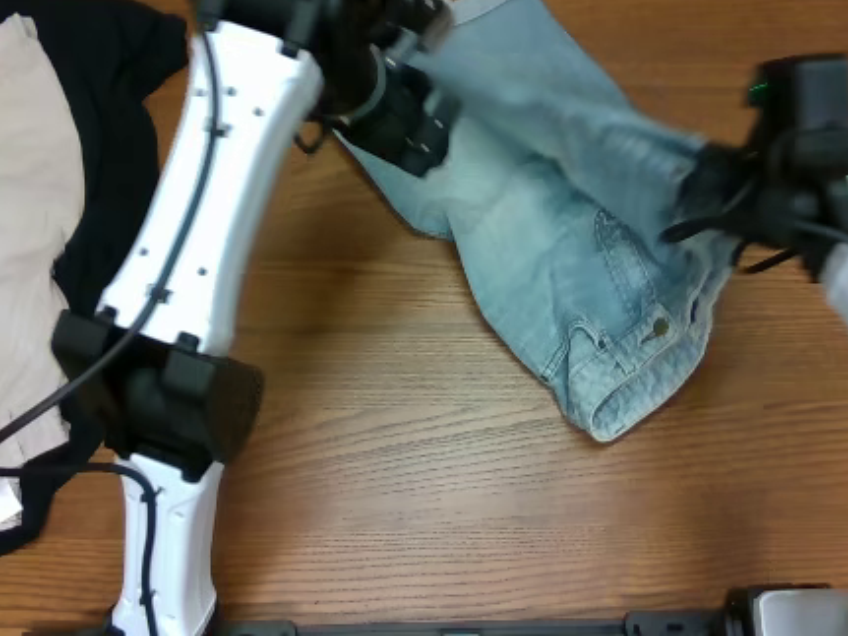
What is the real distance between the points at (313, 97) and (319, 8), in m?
0.055
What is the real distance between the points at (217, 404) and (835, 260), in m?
0.363
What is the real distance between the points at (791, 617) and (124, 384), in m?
0.479
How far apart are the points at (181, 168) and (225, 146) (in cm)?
2.7
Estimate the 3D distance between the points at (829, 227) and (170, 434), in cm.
40.6
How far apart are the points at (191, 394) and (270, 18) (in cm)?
20.8
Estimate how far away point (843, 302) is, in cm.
52.4
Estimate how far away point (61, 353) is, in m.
0.480
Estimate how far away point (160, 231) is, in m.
0.485
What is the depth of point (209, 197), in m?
0.484
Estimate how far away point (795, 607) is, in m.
0.623
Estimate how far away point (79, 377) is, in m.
0.499
